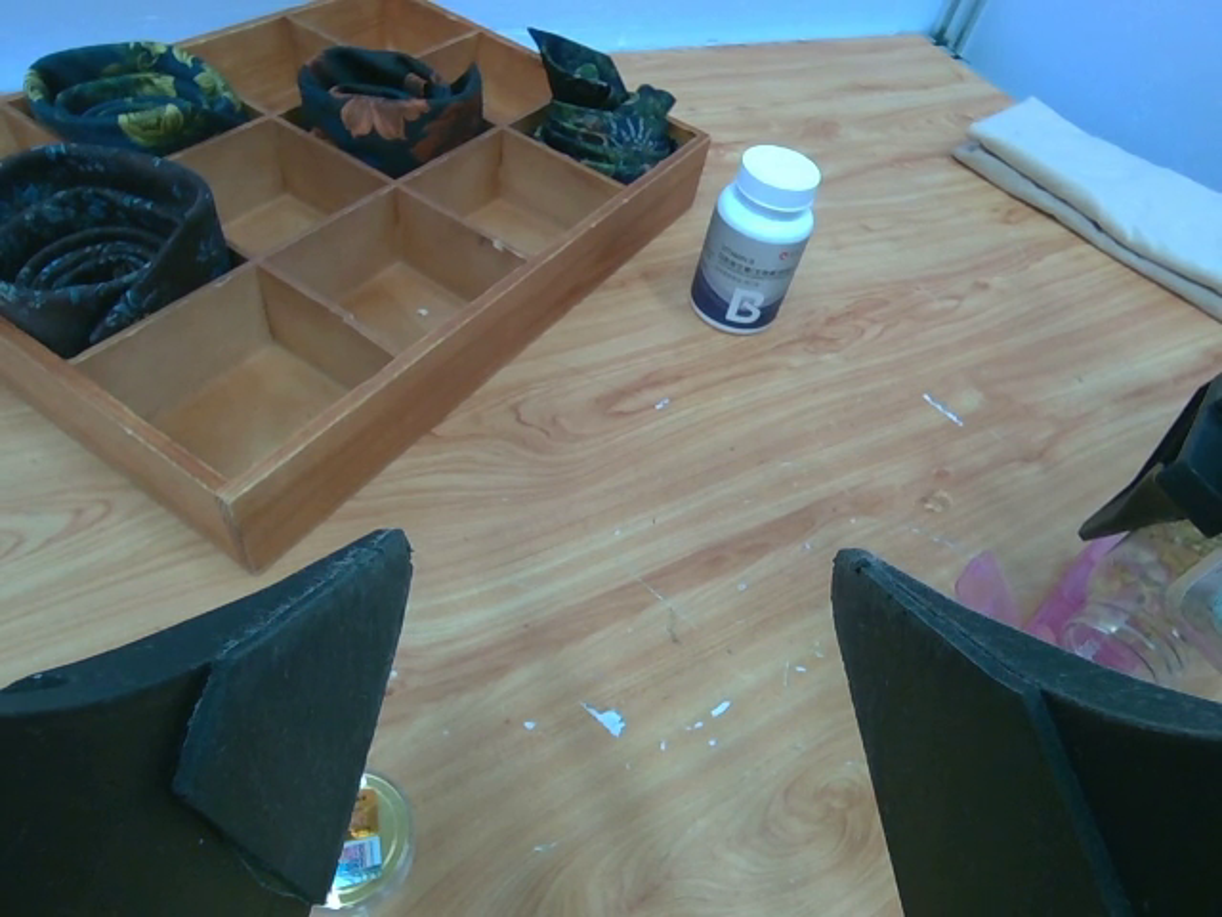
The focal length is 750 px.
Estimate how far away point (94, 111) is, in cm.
35.9
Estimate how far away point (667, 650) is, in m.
0.29
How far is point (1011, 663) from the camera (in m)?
0.09
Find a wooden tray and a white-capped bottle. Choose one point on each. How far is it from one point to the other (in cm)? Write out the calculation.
Wooden tray: pixel (375, 297), depth ~ 37.3 cm
White-capped bottle: pixel (760, 228), depth ~ 36.0 cm
Gap in the image plane ~ 19.3 cm
Depth gap = 37.3 - 36.0 = 1.3 cm
Straight-line distance = sqrt(gap in the image plane**2 + depth gap**2) = sqrt(19.3**2 + 1.3**2) = 19.3 cm
